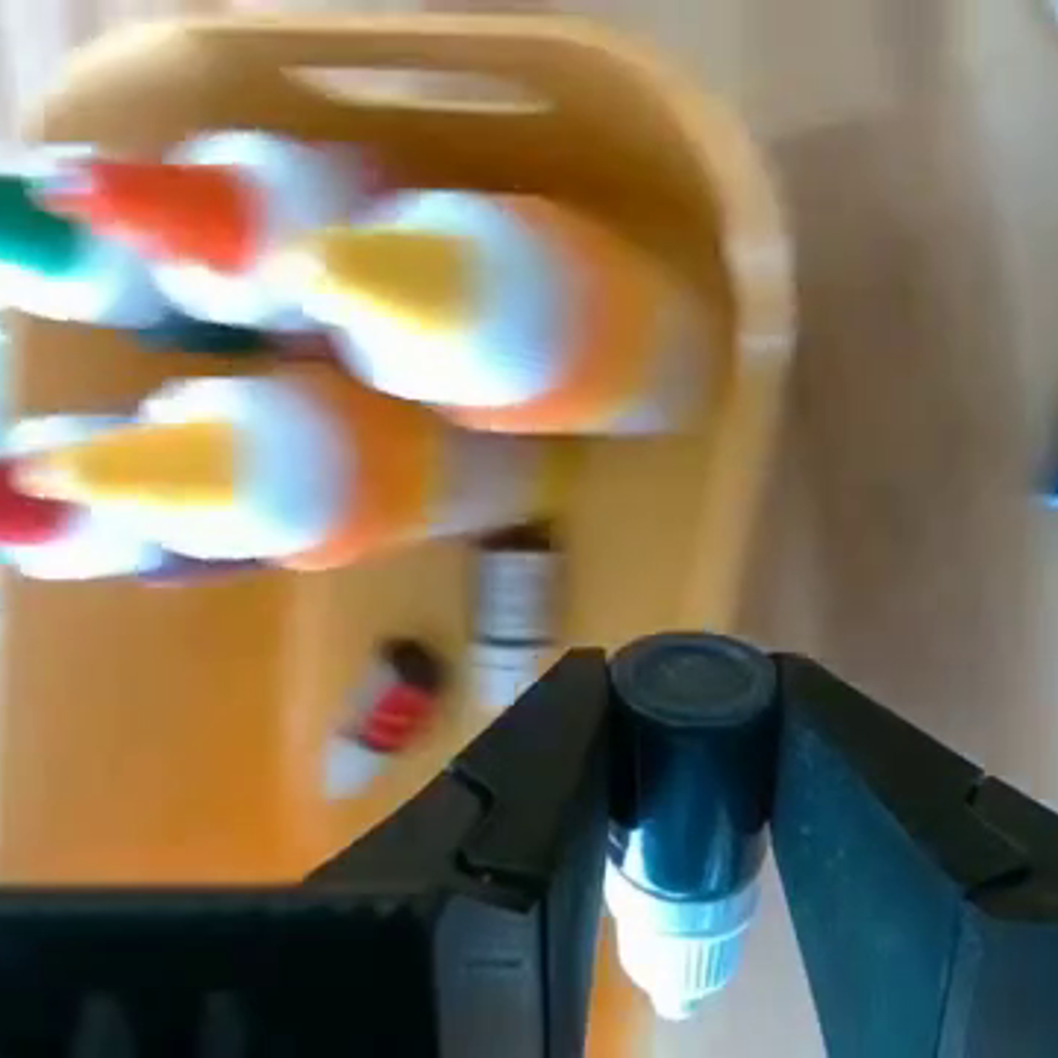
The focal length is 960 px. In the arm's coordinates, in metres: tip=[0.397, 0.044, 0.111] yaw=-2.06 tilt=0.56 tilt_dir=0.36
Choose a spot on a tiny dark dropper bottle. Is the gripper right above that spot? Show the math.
Tiny dark dropper bottle: pixel (689, 771)
Going straight down, the gripper lands at: (703, 702)
Offset right in the picture ≈ 0.005 m
Offset up in the picture ≈ -0.004 m
Picture right, in the arm's axes = (cos(yaw), sin(yaw)) = (cos(-2.06), sin(-2.06)) = (-0.470, -0.883)
Picture up, in the arm's axes = (-sin(yaw), cos(yaw)) = (0.883, -0.470)
Move = offset right × picture right + offset up × picture up = 0.005 × (-0.470, -0.883) + (-0.004) × (0.883, -0.470) = (-0.006, -0.003) m
Target = tip + move = (0.397, 0.044) + (-0.006, -0.003) = (0.391, 0.041) m
Distance to move = √((-0.006)² + (-0.003)²) = 0.007 m
Lined up (within 0.02 m)? 0.007 < 0.02, so yes
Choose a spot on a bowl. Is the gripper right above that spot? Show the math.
Bowl: pixel (742, 268)
Going straight down, the gripper lands at: (703, 702)
Offset right in the picture ≈ -0.002 m
Offset up in the picture ≈ 0.055 m
Picture right, in the arm's axes = (cos(yaw), sin(yaw)) = (cos(-2.06), sin(-2.06)) = (-0.470, -0.883)
Picture up, in the arm's axes = (-sin(yaw), cos(yaw)) = (0.883, -0.470)
Move = offset right × picture right + offset up × picture up = -0.002 × (-0.470, -0.883) + 0.055 × (0.883, -0.470) = (0.050, -0.024) m
Target = tip + move = (0.397, 0.044) + (0.050, -0.024) = (0.447, 0.020) m
Distance to move = √(0.050² + (-0.024)²) = 0.055 m
Lined up (within 0.02 m)? 0.055 ≥ 0.02, so no
